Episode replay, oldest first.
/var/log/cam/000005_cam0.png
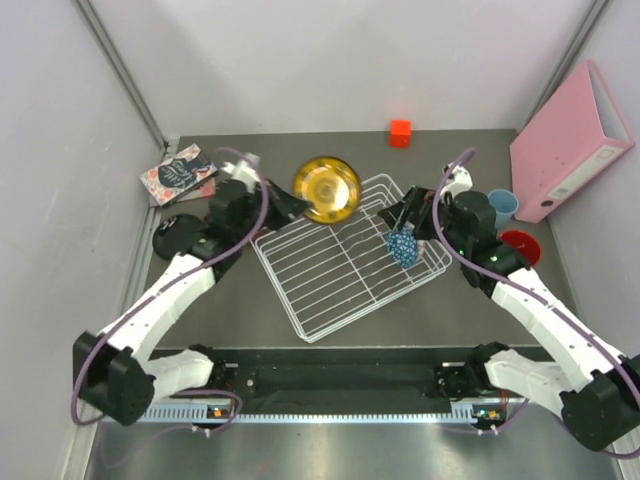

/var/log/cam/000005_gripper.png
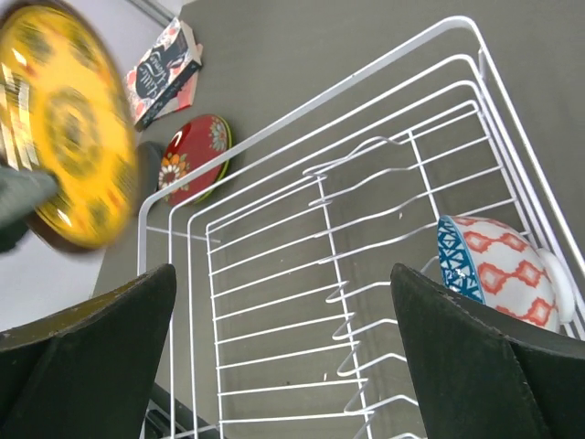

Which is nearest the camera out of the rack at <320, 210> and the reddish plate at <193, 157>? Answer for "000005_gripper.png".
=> The rack.
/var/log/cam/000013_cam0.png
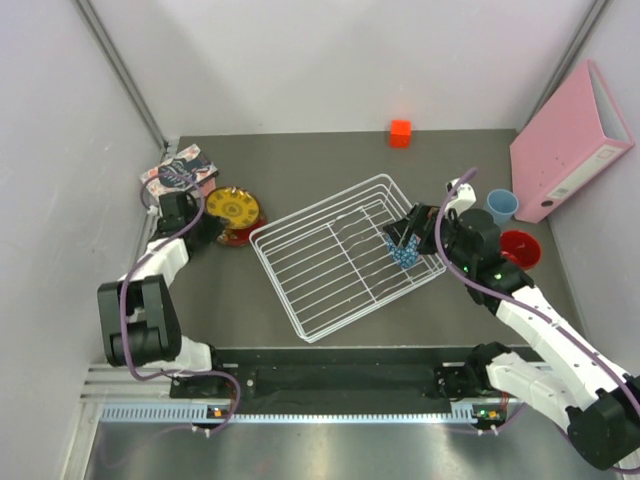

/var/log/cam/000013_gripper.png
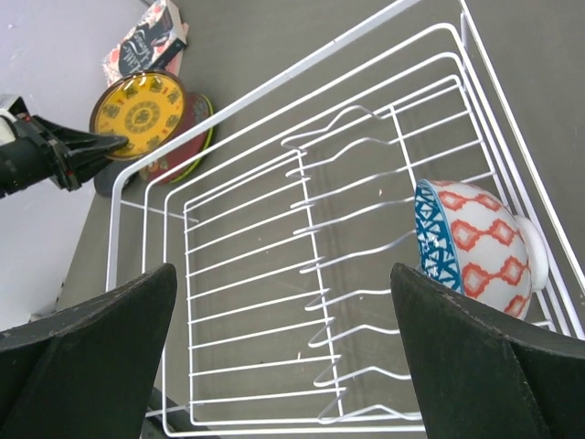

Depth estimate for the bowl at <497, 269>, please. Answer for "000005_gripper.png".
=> About 19.5 centimeters.
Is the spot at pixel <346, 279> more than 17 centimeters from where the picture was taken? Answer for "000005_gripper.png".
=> Yes.
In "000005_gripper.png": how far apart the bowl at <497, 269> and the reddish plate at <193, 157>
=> About 49.4 centimeters.
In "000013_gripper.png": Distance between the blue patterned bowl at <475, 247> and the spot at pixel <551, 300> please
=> About 13.1 centimeters.
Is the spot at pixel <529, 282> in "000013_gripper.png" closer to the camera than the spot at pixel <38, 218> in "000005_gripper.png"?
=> Yes.
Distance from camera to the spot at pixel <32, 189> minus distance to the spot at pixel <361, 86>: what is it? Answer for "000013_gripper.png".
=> About 27.9 centimeters.
